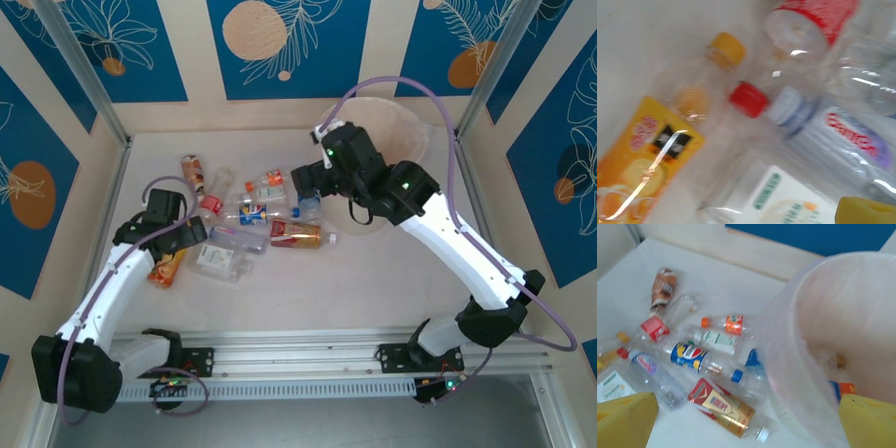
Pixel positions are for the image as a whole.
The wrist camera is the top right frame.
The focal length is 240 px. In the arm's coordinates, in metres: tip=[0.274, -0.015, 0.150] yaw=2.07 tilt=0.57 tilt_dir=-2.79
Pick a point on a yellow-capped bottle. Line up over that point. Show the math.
Yellow-capped bottle: at (647, 164)
Spot straight below the gripper: (703, 173)
Gap right in the image ≈ -0.042 m
Gap up in the image ≈ 0.014 m
Image right, in the arm's axes = (cos(yaw), sin(yaw)) = (cos(2.07), sin(2.07)) = (-0.479, 0.878)
Image up, in the arm's axes = (-sin(yaw), cos(yaw)) = (-0.878, -0.479)
Move = gap right × image right + gap up × image up = -0.042 × (-0.479, 0.878) + 0.014 × (-0.878, -0.479) = (0.008, -0.044) m
Target = tip + move = (0.274, -0.015) + (0.008, -0.044) = (0.282, -0.059) m
Distance to move = √(0.008² + (-0.044)²) = 0.045 m
Lined up before the move (within 0.02 m)? 0.045 ≥ 0.02, so no
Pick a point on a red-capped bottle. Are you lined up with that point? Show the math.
Red-capped bottle: at (749, 99)
Spot straight below the gripper: (703, 173)
Gap right in the image ≈ 0.037 m
Gap up in the image ≈ 0.063 m
Image right, in the arm's axes = (cos(yaw), sin(yaw)) = (cos(2.07), sin(2.07)) = (-0.479, 0.878)
Image up, in the arm's axes = (-sin(yaw), cos(yaw)) = (-0.878, -0.479)
Move = gap right × image right + gap up × image up = 0.037 × (-0.479, 0.878) + 0.063 × (-0.878, -0.479) = (-0.073, 0.002) m
Target = tip + move = (0.274, -0.015) + (-0.073, 0.002) = (0.201, -0.013) m
Distance to move = √((-0.073)² + 0.002²) = 0.073 m
Lined up (within 0.02 m)? 0.073 ≥ 0.02, so no
